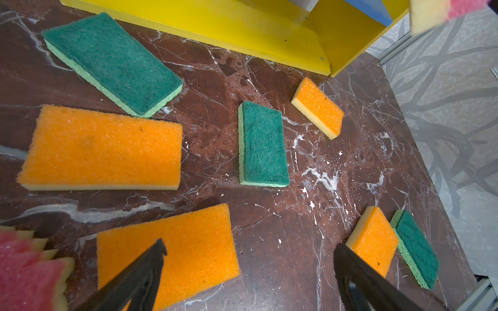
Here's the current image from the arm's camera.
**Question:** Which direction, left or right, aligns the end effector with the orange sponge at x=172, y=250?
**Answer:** Left.

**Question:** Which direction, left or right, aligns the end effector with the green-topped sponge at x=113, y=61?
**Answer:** Left.

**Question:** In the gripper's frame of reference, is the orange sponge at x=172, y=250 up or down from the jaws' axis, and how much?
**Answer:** 5.9 cm down.

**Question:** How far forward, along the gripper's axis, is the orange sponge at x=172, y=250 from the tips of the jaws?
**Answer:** 4.7 cm.

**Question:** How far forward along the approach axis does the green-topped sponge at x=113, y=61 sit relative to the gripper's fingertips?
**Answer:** 16.1 cm.

